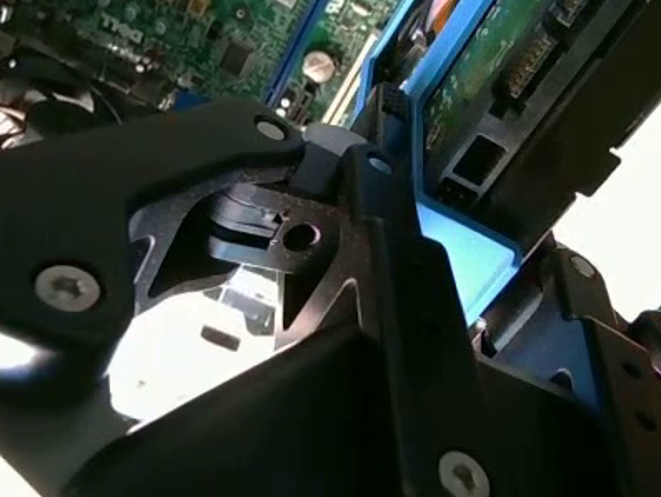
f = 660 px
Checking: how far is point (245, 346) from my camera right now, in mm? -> 397 mm
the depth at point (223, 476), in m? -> 0.064 m
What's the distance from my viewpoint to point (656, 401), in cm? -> 9.2 cm
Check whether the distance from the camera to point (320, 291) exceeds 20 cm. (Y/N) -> N
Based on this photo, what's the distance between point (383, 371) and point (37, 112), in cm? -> 31.9 cm
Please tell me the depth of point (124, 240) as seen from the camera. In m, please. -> 0.079 m
